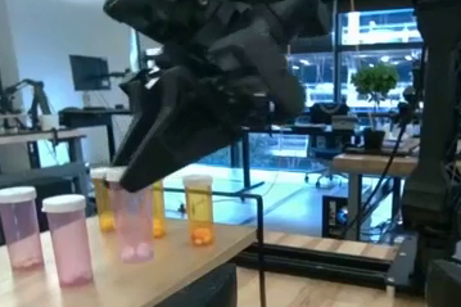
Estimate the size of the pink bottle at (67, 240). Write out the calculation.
Real size ≈ 6.4 cm
Edges: (63, 195), (72, 286)
Apparent size = √((72 - 63)² + (286 - 195)²) = 91 px
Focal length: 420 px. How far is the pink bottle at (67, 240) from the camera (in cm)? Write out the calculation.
Distance = focal length · real size / apparent size = 420 · 6.4 / 91 = 29.5 cm
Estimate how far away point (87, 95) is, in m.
3.725
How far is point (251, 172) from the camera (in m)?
4.568
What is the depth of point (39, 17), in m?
3.629
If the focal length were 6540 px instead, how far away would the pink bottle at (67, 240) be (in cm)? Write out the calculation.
Distance = focal length · real size / apparent size = 6540 · 6.4 / 91 = 460.0 cm
